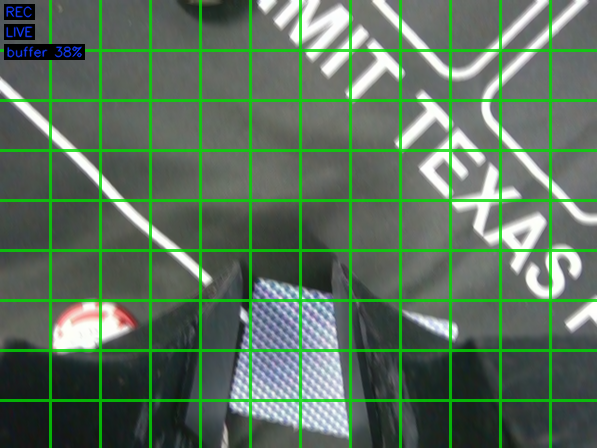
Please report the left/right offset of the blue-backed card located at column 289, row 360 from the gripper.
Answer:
right by 1 mm
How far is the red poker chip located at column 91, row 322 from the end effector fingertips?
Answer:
around 85 mm
